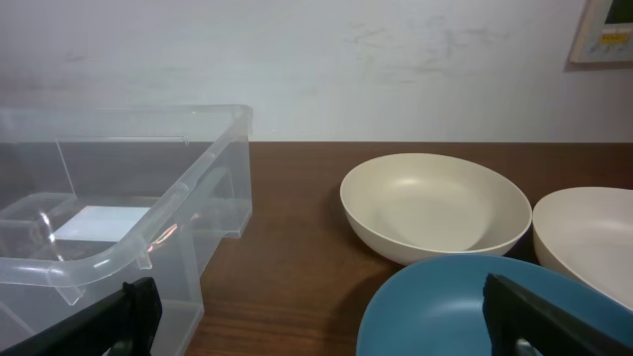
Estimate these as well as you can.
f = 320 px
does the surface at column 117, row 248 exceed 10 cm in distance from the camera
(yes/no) yes
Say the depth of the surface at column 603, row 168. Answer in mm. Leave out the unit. 481
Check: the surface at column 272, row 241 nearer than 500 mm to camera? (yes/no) yes
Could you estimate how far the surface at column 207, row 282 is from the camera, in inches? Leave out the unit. 12.7
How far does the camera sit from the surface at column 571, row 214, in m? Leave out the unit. 0.337
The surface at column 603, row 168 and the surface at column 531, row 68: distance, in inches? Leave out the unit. 7.3
